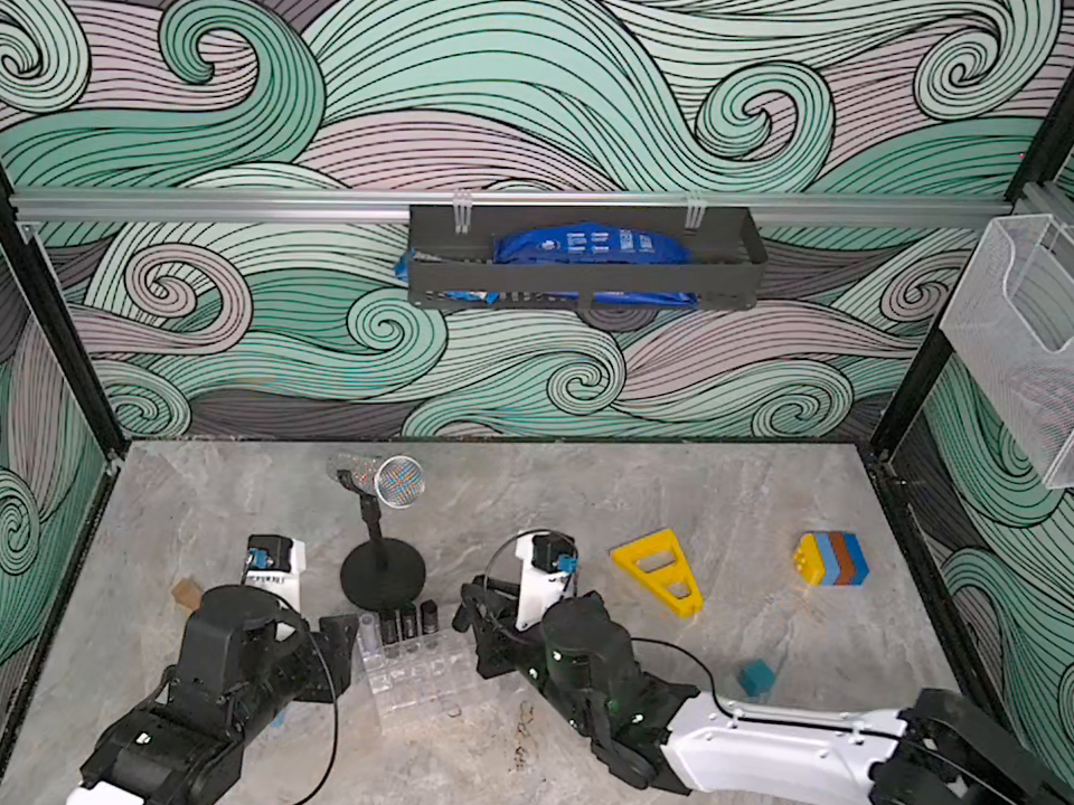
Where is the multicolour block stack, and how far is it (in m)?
(818, 557), 1.065 m
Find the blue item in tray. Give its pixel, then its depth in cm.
(571, 244), 94.5 cm
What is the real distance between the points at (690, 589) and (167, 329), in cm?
79.4
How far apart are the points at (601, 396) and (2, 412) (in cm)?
80.6
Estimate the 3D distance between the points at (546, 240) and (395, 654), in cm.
51.9
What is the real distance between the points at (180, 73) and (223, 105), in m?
0.053
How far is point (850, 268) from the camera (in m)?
1.062
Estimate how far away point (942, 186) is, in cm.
97.4
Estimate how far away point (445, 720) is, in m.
0.946
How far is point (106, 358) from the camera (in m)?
1.159
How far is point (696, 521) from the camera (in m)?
1.145
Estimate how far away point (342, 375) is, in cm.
120.6
